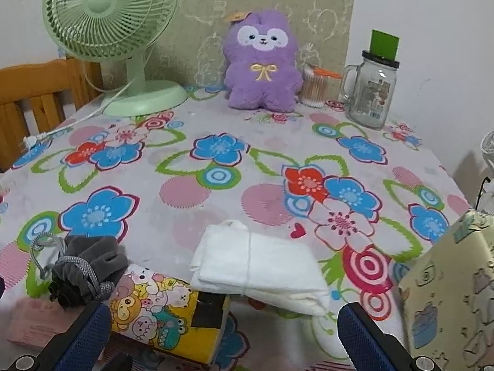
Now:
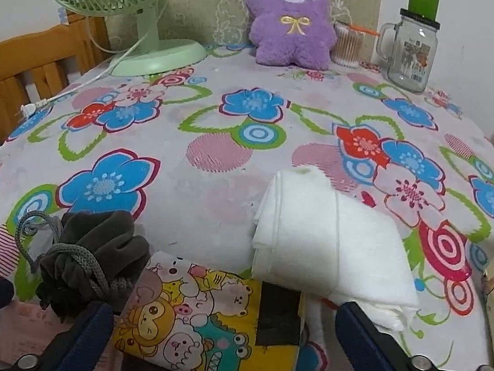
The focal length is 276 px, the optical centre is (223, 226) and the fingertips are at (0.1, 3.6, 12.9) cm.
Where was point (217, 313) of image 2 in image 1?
[169, 305]
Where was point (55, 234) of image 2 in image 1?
[61, 250]
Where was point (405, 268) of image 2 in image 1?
[317, 283]
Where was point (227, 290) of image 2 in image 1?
[176, 291]
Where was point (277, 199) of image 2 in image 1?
[206, 240]
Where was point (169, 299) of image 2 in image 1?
[138, 295]
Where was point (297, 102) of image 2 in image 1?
[256, 146]
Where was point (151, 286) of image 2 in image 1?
[127, 286]
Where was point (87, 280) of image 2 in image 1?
[84, 280]
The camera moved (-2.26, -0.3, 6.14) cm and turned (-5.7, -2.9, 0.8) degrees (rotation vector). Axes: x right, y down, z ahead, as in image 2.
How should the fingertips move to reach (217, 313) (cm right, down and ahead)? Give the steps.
In image 1: (169, 305)
Lens distortion: small
Without the rotation = (169, 305) rotated by (5.7, 2.9, -0.8) degrees = (185, 276)
Parallax in y = 276 − 313 = -37 px
Pixels from centre = 276 − 226 = 50 px
Depth = (focal length × move down − pixels from centre × move ahead) ÷ parallax = (276 × (-0.3) − 50 × 6.14) ÷ (-37) = (-82.8 − 307) ÷ (-37) = -389.8 ÷ (-37) = 10.5 cm
Right of the camera = (x − centre x) × depth ÷ focal length = (217 − 223) × 10.5 ÷ 276 = -0.2 cm
Down from the camera = (y − centre y) × depth ÷ focal length = (313 − 226) × 10.5 ÷ 276 = 3.3 cm
From the fingertips = (right, down, depth) − fingertips = (-0.2, 3.3, 10.5) − (0.1, 3.6, 12.9) = (-0.3, -0.3, -2.4) cm
Between the fingers? yes
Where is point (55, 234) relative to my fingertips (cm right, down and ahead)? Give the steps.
In image 1: (61, 250)
Lens distortion: too large to triangulate
Estimated depth ≈ 13.4 cm
Right of the camera ≈ -9.5 cm
Down from the camera ≈ 0.4 cm
From the fingertips = (right, down, depth) − fingertips = (-9.5, 0.4, 13.4) − (0.1, 3.6, 12.9) = (-9.6, -3.2, 0.5) cm
Between the fingers? no
